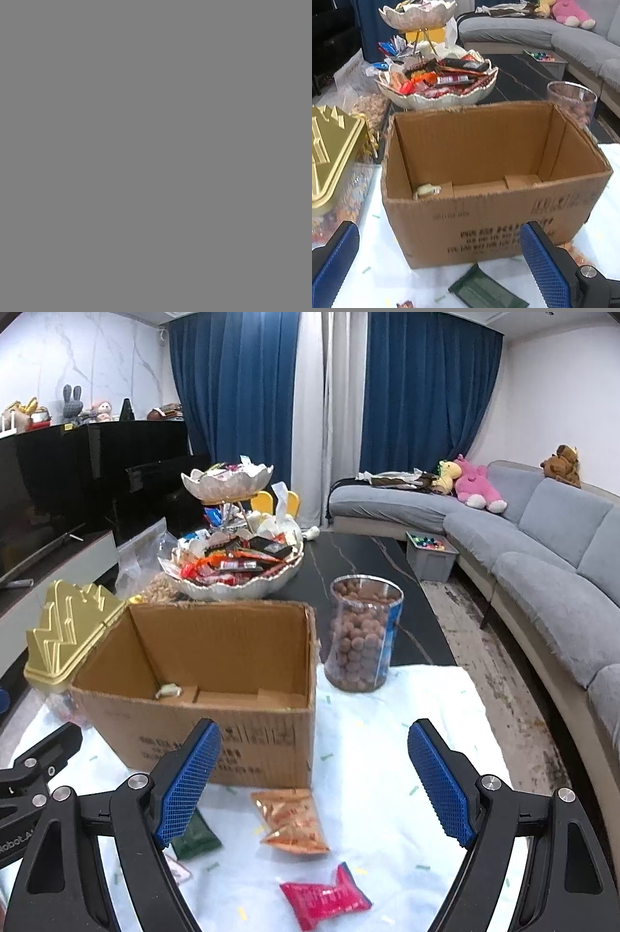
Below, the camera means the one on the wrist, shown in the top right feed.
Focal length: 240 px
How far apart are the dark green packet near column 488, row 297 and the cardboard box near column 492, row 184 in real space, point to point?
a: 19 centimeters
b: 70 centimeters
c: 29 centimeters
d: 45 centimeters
a
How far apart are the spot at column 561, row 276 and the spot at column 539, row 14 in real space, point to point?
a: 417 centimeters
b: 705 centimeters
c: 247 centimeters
c
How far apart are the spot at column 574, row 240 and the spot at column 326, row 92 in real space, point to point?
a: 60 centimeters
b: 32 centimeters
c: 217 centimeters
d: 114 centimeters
c
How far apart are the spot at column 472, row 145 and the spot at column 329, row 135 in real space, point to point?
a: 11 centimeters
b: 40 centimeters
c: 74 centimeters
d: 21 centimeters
d
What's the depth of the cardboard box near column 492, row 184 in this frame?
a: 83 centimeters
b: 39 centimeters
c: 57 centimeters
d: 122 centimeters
b
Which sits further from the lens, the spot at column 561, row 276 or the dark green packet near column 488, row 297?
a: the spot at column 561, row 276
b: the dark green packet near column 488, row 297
b
